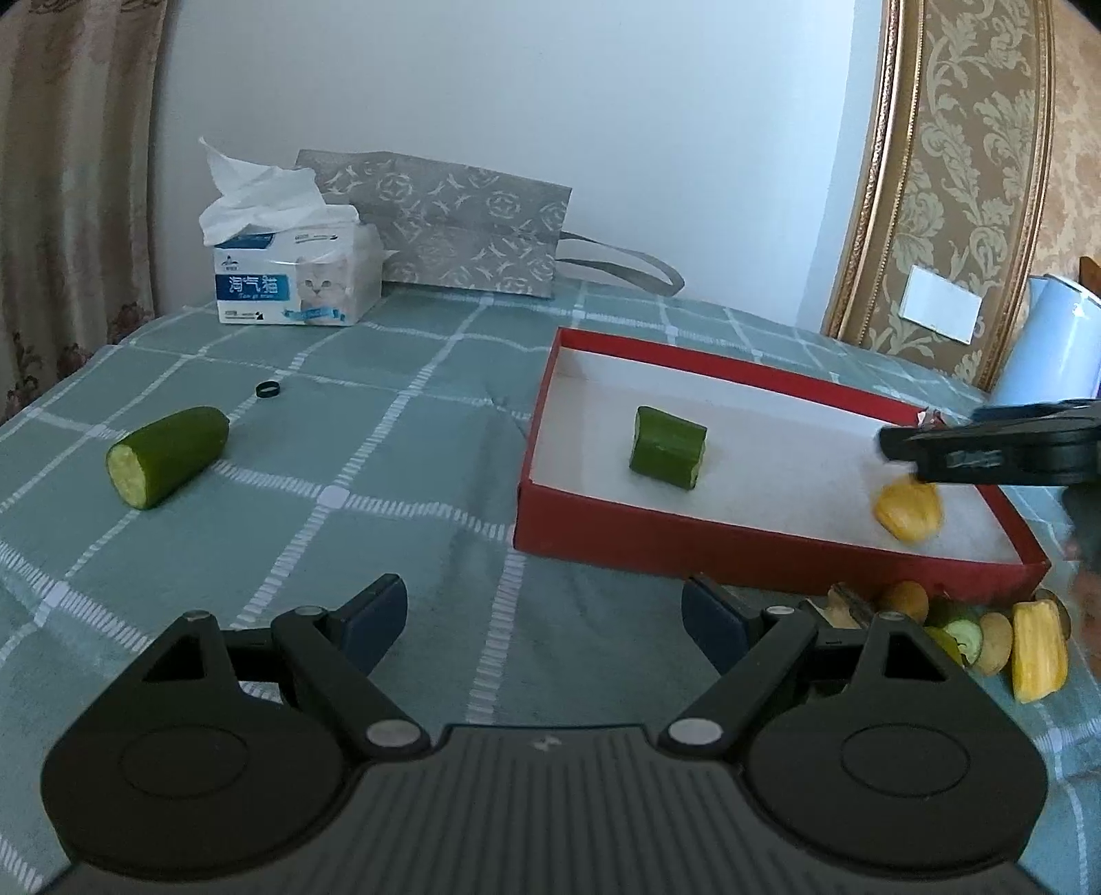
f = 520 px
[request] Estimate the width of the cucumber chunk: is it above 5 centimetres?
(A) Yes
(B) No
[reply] B
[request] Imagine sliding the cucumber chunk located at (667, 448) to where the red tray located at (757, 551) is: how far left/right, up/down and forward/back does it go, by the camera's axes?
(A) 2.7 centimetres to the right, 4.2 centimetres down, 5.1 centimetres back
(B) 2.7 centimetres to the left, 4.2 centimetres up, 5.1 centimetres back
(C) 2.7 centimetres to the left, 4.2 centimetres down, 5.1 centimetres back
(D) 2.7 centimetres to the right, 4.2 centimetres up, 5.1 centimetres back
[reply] A
